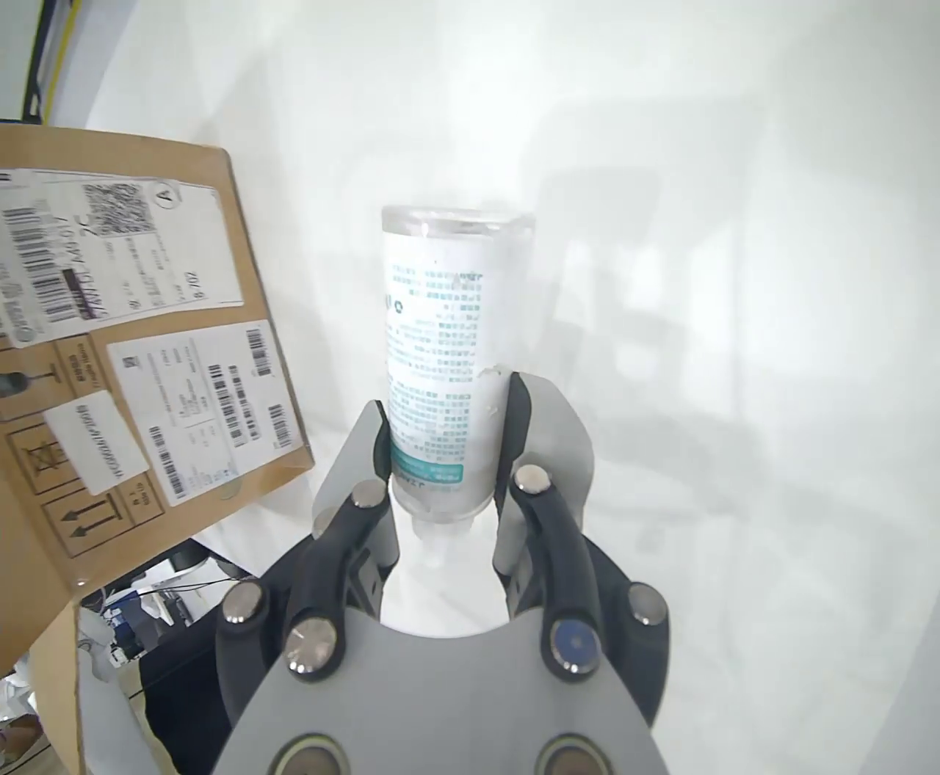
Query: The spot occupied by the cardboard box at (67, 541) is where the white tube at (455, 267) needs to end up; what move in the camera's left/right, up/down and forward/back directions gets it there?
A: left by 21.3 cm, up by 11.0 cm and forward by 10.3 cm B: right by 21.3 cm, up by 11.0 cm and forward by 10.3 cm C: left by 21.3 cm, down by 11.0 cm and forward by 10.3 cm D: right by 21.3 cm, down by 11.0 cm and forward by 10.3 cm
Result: C
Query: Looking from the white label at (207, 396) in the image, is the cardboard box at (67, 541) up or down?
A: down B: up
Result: A
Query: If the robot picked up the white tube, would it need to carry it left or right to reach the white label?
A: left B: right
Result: A
